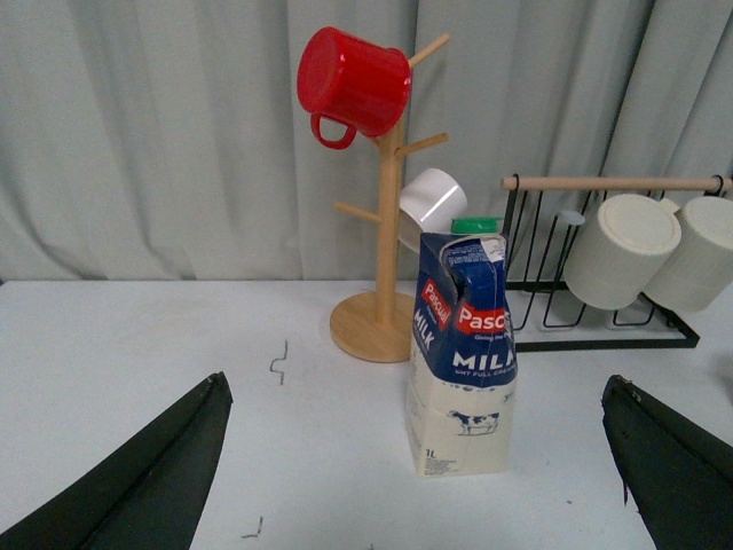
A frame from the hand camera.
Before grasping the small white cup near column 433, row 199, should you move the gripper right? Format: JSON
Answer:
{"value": true}
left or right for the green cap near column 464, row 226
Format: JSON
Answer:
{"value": "right"}
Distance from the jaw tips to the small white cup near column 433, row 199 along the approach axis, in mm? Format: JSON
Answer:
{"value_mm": 365}
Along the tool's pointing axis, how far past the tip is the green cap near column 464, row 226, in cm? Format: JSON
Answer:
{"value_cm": 19.9}
